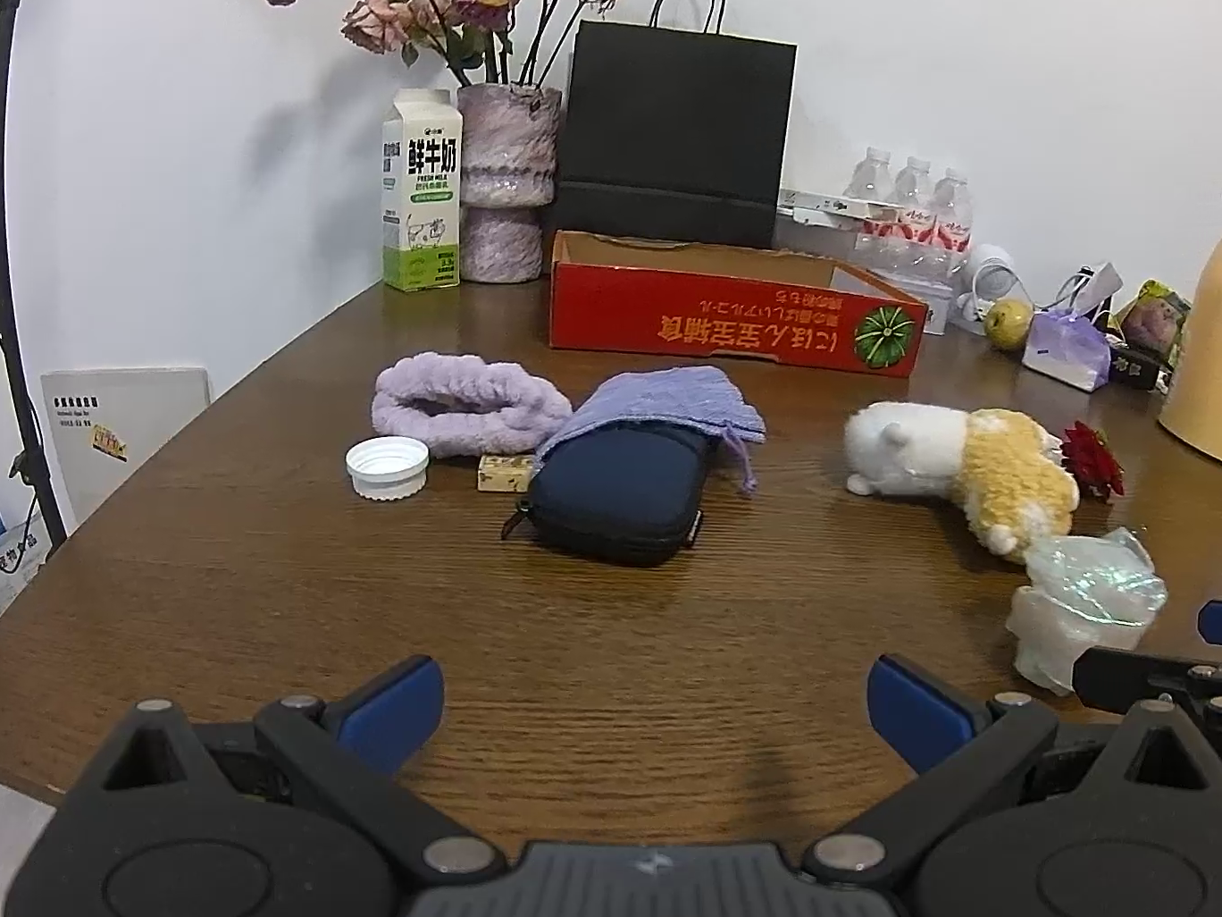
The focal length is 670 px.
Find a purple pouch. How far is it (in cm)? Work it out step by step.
Pixel: (660, 406)
Edges: (573, 412), (766, 433)
Size in the image = √((766 - 573)² + (433 - 412)²) = 194 px
Real size ≈ 10.2 cm
Depth = focal length × real size / size in the image = 670 × 10.2 / 194 = 35.2 cm
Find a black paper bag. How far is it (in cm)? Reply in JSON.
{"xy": [678, 142], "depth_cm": 68.0}
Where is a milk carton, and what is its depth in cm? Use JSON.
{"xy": [423, 196], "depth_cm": 64.3}
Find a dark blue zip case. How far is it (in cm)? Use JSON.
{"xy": [615, 495], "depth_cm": 27.5}
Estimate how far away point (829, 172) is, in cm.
80.5
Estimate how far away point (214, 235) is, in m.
0.763
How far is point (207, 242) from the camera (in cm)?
76.6
